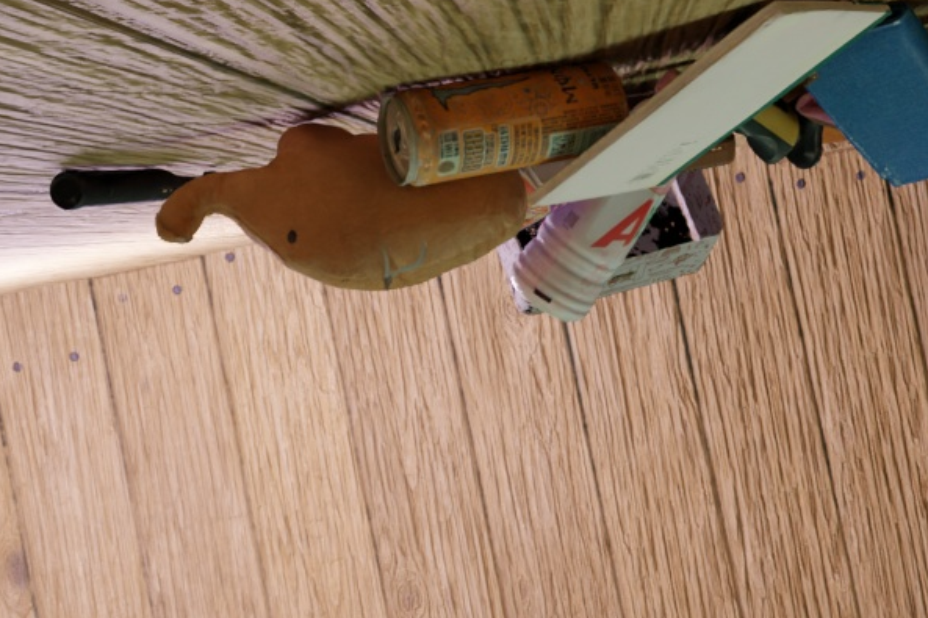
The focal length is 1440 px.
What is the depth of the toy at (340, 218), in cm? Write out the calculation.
Edges: (156, 227), (528, 206)
Real size parallel to the image plane ≈ 23.1 cm
Apparent size = √((528 - 156)² + (227 - 206)²) = 373 px
Depth = focal length × real size / apparent size = 1440 × 23.1 / 373 = 89.2 cm
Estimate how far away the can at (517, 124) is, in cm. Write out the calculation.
Edges: (379, 143), (627, 100)
Real size parallel to the image plane ≈ 15.2 cm
Apparent size = √((627 - 379)² + (143 - 100)²) = 252 px
Depth = focal length × real size / apparent size = 1440 × 15.2 / 252 = 86.9 cm
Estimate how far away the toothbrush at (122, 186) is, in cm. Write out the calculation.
Edges: (51, 179), (194, 178)
Real size parallel to the image plane ≈ 10.1 cm
Apparent size = √((194 - 51)² + (179 - 178)²) = 143 px
Depth = focal length × real size / apparent size = 1440 × 10.1 / 143 = 101.7 cm
